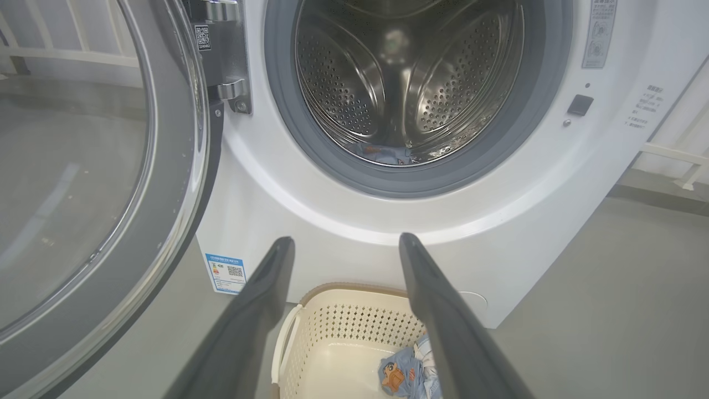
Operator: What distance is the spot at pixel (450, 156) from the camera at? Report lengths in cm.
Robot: The depth is 36.2 centimetres.
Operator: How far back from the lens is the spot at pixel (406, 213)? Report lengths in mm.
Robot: Looks like 405 millimetres.
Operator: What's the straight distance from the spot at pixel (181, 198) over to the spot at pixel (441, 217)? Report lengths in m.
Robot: They're about 0.330 metres apart.
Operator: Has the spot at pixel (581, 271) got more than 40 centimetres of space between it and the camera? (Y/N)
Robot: Y
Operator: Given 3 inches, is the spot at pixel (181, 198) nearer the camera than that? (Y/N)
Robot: N
